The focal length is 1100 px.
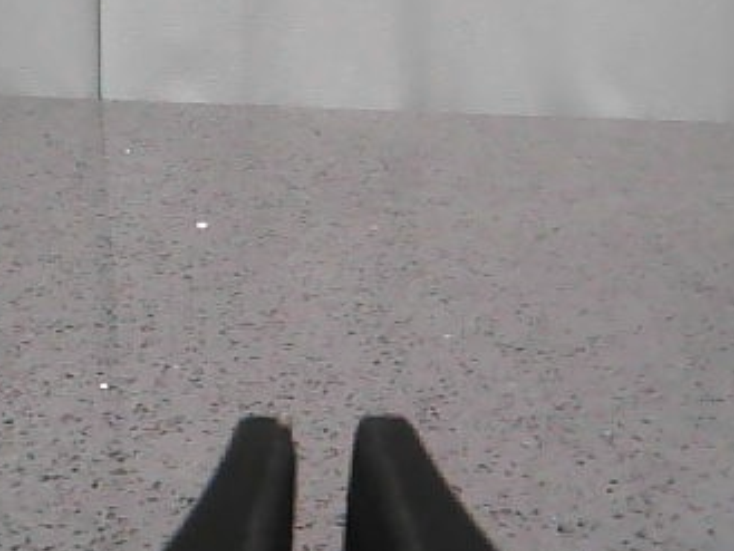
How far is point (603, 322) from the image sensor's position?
15.46 inches

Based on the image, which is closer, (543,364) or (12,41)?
(543,364)

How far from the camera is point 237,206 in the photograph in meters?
0.478

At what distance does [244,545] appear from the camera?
0.088 metres

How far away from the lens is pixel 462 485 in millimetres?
298

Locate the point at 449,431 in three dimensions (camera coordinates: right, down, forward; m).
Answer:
(0.024, 0.044, 0.322)

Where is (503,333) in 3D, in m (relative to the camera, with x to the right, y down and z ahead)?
(0.046, 0.020, 0.380)

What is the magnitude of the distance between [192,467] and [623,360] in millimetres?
149

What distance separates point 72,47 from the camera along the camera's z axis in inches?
23.87

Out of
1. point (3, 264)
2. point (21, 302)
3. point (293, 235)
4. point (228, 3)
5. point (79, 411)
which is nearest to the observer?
point (79, 411)

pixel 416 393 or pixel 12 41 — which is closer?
pixel 416 393

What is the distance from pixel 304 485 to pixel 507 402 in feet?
0.248

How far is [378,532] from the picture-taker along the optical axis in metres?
0.093

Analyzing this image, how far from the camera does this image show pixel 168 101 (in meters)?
0.621

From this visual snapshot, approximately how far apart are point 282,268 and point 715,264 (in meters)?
0.172

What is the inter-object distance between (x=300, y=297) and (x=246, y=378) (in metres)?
0.061

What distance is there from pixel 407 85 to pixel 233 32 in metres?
0.104

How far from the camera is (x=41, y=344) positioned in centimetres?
35.8

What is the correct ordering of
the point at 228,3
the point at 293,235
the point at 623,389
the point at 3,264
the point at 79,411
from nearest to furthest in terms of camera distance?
1. the point at 79,411
2. the point at 623,389
3. the point at 3,264
4. the point at 293,235
5. the point at 228,3

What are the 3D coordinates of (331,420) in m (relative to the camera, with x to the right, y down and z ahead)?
(-0.011, 0.042, 0.325)

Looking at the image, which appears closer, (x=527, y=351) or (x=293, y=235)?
(x=527, y=351)

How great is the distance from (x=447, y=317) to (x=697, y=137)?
0.915 feet

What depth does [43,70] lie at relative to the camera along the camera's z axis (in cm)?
61.2
